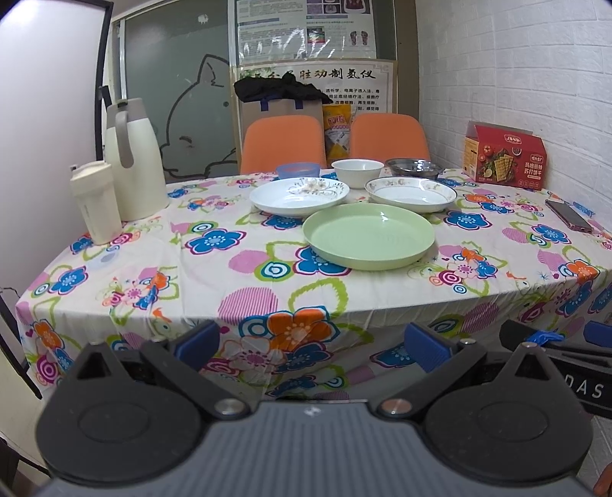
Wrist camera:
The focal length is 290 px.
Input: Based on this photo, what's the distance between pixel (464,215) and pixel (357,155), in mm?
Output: about 788 mm
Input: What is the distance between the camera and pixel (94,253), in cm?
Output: about 40 cm
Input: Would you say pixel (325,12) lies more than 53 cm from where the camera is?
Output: yes
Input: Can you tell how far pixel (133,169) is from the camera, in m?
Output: about 0.47 m
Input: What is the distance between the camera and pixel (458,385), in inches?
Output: about 3 in
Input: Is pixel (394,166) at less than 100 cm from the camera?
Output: yes
